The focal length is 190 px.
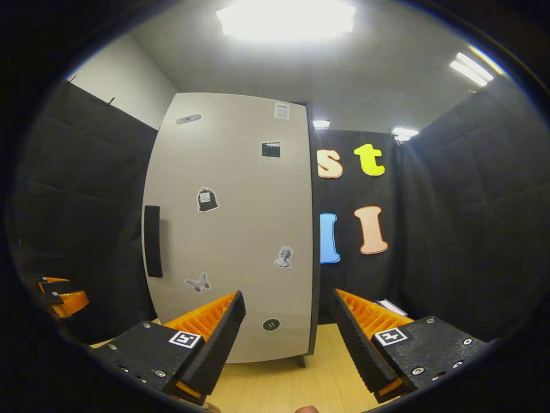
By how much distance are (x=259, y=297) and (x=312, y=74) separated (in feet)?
7.82

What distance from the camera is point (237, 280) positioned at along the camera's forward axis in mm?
321

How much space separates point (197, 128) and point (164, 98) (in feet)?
7.95

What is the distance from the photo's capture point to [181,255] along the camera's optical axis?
0.29 metres

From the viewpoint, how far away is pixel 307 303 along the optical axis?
0.35 meters

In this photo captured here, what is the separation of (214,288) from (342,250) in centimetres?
75.9

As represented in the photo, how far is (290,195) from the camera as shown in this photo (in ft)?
1.22

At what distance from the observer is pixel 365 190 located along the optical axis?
97.9cm

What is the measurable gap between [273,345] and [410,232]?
942mm

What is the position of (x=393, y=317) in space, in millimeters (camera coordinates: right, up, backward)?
(67, -73, -69)

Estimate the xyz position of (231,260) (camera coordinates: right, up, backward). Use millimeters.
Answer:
(-83, -115, -323)

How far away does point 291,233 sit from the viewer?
363 millimetres

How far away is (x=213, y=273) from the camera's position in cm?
30.8

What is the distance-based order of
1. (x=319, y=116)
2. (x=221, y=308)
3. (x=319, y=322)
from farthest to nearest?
(x=319, y=116)
(x=319, y=322)
(x=221, y=308)

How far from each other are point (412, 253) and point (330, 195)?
0.61m

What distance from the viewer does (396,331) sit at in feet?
0.17

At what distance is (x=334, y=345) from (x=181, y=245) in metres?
0.67

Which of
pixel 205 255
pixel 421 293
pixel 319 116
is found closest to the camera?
pixel 205 255

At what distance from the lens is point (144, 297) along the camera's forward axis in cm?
60.8

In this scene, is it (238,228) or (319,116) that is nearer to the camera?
(238,228)

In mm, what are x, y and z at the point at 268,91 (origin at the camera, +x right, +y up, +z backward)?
(-104, 1700, -1931)

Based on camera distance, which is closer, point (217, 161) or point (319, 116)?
point (217, 161)

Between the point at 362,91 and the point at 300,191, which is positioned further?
the point at 362,91
